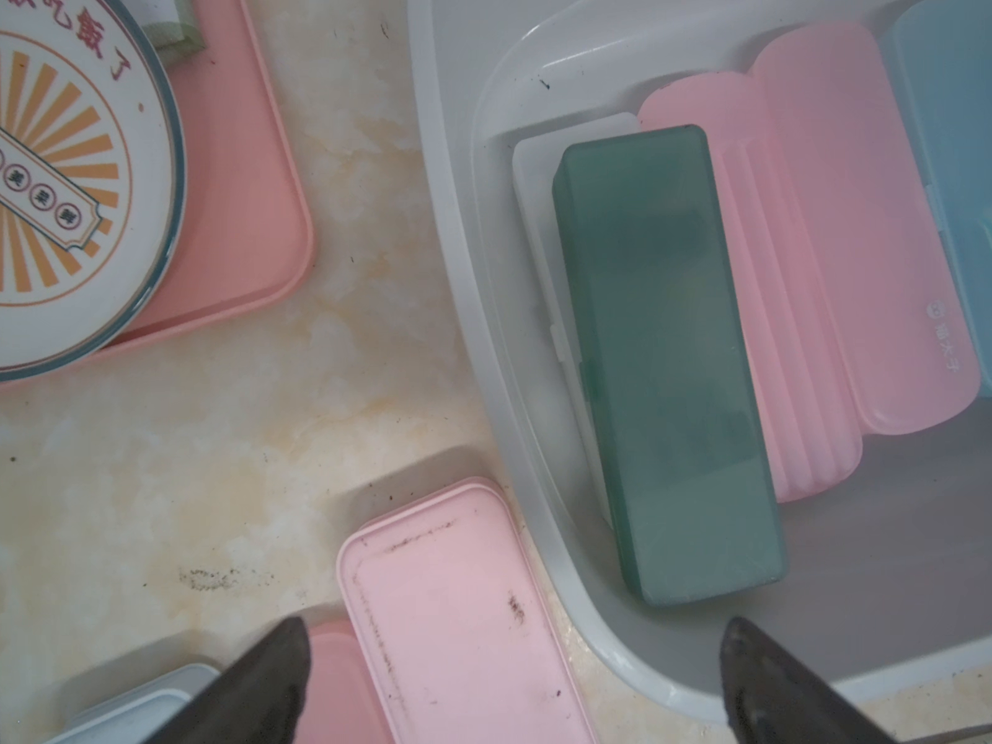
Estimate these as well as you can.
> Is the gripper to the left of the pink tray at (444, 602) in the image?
No
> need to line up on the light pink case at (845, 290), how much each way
18.1 centimetres right and 3.4 centimetres up, then it's aligned.
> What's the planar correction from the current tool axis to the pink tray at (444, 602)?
The alignment correction needed for the pink tray at (444, 602) in the gripper frame is 2.7 centimetres left and 8.7 centimetres down.
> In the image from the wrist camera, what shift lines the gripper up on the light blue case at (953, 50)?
Adjust 24.6 centimetres right and 14.2 centimetres up.
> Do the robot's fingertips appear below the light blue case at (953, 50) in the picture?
Yes.
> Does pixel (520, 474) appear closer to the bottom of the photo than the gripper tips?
No.
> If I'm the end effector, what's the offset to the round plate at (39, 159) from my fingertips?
23.4 centimetres left, 9.1 centimetres up and 17.7 centimetres forward, gripper frame.
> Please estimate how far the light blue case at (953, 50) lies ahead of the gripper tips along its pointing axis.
21.8 centimetres forward.
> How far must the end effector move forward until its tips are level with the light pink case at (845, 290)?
15.5 centimetres along the approach axis.
